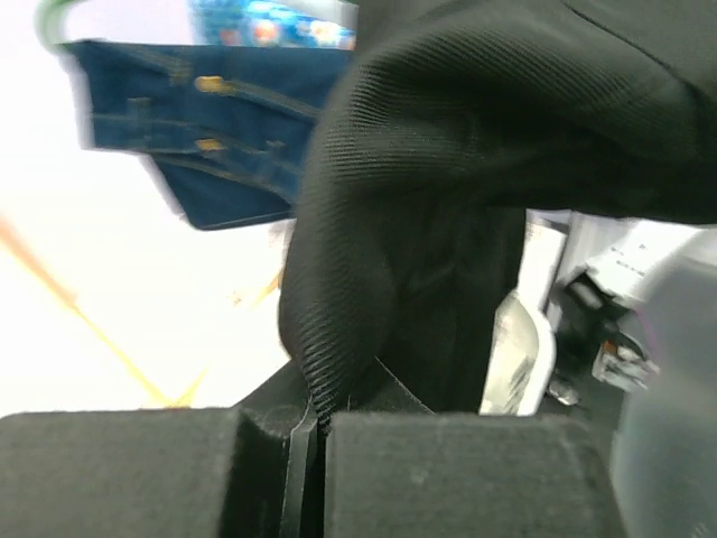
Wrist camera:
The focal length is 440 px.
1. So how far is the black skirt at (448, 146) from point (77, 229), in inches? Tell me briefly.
Roughly 31.9 in.
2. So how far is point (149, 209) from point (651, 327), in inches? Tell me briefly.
Roughly 35.8 in.
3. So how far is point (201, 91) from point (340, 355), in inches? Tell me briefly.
Roughly 20.0 in.
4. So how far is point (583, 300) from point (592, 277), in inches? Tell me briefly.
Roughly 1.3 in.
